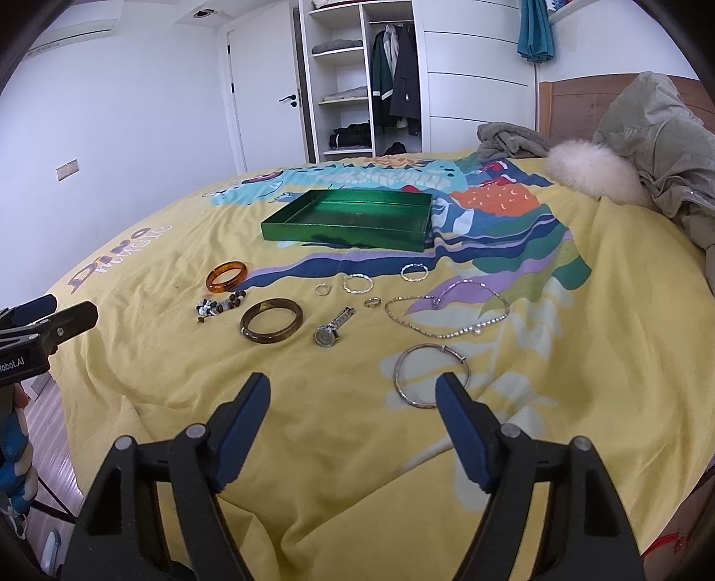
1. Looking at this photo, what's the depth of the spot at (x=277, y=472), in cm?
17.9 cm or so.
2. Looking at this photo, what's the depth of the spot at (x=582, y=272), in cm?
24.1 cm or so.
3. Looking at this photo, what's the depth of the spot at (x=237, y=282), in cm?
40.4 cm or so.
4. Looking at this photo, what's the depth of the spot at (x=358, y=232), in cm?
43.5 cm or so.
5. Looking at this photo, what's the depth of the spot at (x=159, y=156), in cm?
151.0 cm or so.
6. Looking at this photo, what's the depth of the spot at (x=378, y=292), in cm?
35.0 cm or so.
